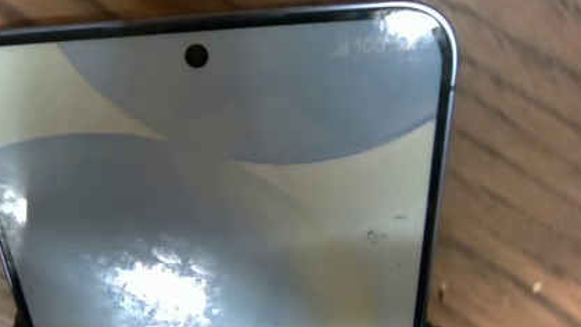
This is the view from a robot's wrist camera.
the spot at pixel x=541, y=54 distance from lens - 8.2 cm
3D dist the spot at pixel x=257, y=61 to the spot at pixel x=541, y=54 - 4.9 cm
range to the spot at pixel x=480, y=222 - 9.1 cm
